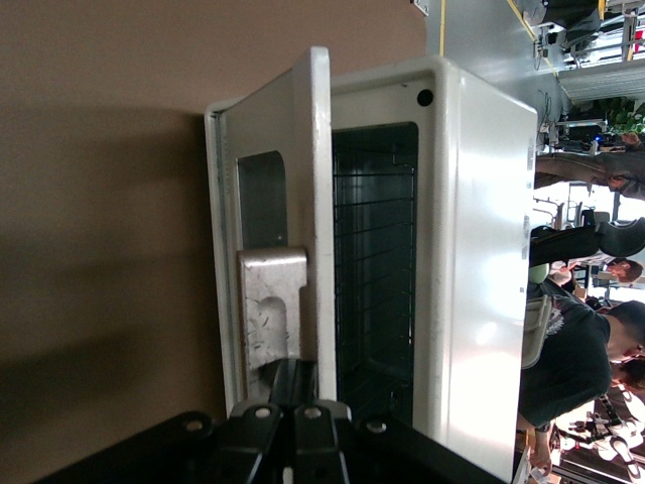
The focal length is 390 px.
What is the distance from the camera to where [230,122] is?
26.1cm

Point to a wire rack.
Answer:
(374, 283)

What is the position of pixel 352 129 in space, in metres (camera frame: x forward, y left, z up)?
(0.205, -0.013, 0.060)

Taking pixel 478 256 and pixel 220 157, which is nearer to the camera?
pixel 478 256

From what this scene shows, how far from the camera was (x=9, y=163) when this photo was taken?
21.5 cm

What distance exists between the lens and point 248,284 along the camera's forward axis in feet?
0.46

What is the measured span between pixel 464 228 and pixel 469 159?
3.5 centimetres

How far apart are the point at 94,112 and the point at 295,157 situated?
17.1 centimetres

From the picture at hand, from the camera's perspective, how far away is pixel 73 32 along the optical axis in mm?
235

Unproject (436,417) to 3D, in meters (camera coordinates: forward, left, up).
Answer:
(0.196, -0.056, -0.089)

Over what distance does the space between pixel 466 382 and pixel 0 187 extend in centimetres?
28.5

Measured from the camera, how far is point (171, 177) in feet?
0.96

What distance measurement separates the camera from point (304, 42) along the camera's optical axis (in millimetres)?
398

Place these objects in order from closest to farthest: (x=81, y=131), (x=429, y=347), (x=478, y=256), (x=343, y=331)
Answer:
(x=429, y=347)
(x=478, y=256)
(x=81, y=131)
(x=343, y=331)

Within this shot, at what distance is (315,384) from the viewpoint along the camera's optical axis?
0.14 metres

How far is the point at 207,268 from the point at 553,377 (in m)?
1.35

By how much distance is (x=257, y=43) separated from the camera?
34.9cm

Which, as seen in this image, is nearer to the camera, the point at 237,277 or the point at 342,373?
the point at 237,277
